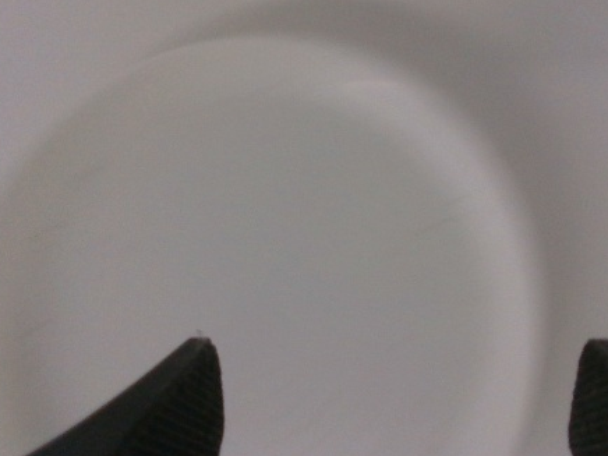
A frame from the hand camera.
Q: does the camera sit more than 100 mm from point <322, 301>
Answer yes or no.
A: yes
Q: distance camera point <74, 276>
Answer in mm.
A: 213 mm
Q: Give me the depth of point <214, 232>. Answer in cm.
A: 21.0 cm
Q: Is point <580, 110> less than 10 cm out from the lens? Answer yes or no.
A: no
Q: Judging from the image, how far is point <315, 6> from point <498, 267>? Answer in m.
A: 0.106 m
